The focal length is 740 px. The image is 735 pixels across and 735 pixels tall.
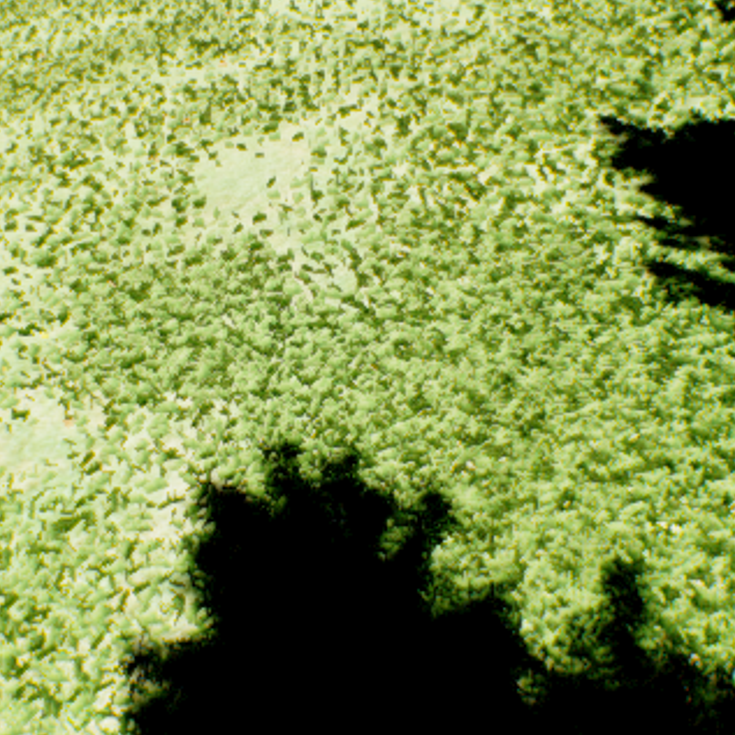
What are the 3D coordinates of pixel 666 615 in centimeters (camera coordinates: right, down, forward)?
(129, 108, 351)

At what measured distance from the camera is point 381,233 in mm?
5582

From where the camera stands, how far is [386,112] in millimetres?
7013

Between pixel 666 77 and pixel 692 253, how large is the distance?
2.81 meters

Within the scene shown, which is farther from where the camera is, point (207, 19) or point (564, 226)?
point (207, 19)

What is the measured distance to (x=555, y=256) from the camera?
532cm

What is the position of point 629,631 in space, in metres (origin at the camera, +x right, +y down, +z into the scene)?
(1.12, 1.14, 3.47)

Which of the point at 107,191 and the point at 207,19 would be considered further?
the point at 207,19

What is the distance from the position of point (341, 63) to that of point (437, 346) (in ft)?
15.8

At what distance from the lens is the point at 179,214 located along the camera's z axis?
621 centimetres

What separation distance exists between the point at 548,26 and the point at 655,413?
18.2ft

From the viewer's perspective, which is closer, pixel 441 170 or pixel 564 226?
pixel 564 226

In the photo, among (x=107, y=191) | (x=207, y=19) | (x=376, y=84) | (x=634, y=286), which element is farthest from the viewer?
(x=207, y=19)

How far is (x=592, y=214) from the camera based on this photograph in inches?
225

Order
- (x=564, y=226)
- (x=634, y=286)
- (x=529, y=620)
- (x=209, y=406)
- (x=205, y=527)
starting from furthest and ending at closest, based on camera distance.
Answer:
1. (x=564, y=226)
2. (x=634, y=286)
3. (x=209, y=406)
4. (x=205, y=527)
5. (x=529, y=620)

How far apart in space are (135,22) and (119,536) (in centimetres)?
966

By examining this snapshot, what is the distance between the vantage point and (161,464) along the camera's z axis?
4195 mm

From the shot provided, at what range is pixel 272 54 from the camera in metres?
8.70

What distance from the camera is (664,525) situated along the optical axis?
387cm

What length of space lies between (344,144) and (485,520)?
4135 millimetres

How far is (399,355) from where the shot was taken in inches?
185

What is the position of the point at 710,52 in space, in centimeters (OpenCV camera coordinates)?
(326, -306, 749)

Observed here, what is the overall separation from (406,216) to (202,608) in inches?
131
